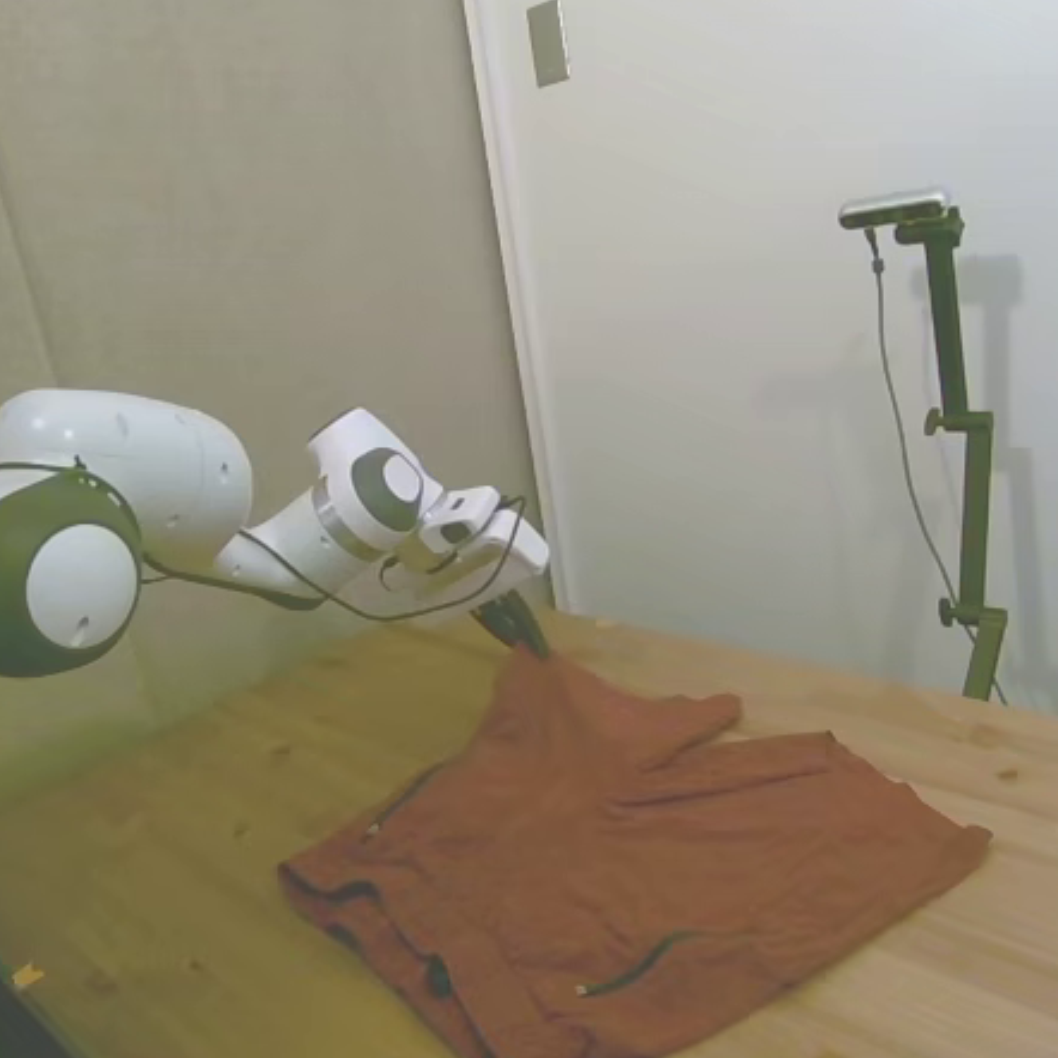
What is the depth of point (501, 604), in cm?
103.9
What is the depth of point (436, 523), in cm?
97.4
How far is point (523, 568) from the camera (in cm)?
99.0
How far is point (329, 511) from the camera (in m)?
0.875
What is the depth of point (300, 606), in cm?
91.9
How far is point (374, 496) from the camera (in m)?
0.871
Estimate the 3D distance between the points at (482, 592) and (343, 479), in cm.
22.3
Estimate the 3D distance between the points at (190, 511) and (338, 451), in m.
0.262
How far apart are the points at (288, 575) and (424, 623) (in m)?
0.223
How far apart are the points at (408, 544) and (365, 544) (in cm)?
10.1
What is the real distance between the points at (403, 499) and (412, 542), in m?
0.098
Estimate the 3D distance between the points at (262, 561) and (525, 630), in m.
0.306
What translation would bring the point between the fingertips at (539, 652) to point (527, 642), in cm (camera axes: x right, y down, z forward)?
-1.2, -1.4, -1.9
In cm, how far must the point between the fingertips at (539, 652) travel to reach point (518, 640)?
3.3
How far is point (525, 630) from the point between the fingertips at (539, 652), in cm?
4.3
